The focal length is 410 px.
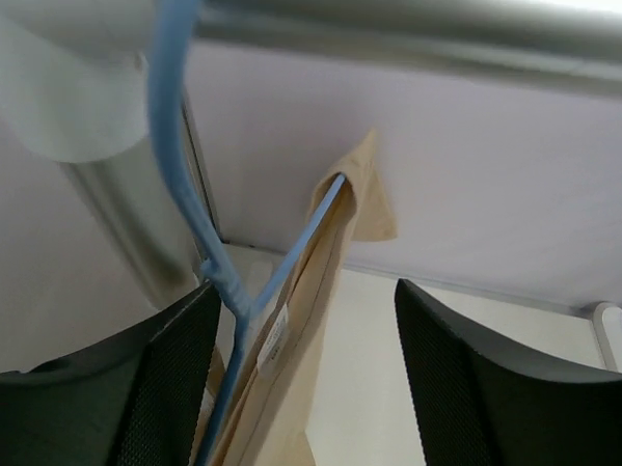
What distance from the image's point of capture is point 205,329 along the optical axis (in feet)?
0.415

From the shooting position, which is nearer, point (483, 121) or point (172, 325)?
point (172, 325)

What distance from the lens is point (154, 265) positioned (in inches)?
4.89

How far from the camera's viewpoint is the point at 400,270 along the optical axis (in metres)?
0.587

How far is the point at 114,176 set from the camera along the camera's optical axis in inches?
3.19

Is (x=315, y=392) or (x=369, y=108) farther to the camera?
(x=315, y=392)

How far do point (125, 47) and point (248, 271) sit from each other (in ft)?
1.706

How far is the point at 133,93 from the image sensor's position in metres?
0.068

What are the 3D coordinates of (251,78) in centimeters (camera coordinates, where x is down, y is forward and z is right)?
(-13.2, 34.8, -5.1)

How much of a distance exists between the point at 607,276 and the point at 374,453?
1.202 feet

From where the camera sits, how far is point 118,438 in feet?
0.233

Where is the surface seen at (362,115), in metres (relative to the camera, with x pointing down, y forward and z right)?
(-0.104, 0.360, 0.046)

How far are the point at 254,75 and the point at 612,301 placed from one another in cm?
56.4

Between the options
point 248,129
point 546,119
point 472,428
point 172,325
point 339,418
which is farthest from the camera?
point 339,418

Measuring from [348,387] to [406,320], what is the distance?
415mm

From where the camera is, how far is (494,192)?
0.412 metres

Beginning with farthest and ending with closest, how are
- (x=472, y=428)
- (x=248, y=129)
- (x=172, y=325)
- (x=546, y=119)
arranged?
(x=248, y=129) → (x=546, y=119) → (x=172, y=325) → (x=472, y=428)

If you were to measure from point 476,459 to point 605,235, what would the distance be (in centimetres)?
46.5

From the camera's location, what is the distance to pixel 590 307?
22.87 inches

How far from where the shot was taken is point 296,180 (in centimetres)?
45.6

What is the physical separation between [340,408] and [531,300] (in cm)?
32.3

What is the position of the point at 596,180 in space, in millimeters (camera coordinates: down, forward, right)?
(-49, 373, 264)
